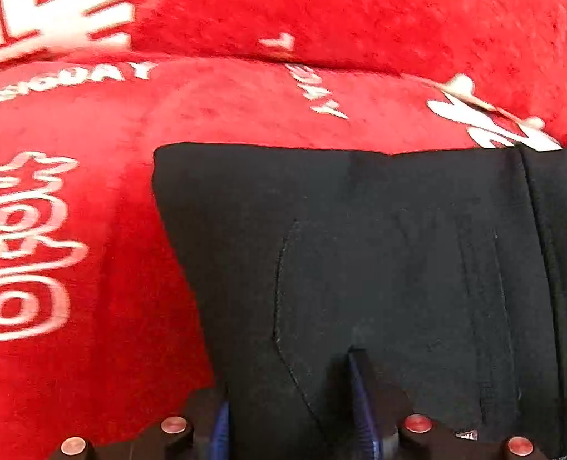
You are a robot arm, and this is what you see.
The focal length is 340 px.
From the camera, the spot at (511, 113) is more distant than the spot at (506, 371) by 34.9 cm.
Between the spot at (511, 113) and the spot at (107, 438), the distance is 66.7 cm.
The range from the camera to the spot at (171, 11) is 32.6 cm.
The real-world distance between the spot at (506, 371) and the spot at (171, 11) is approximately 44.2 cm.
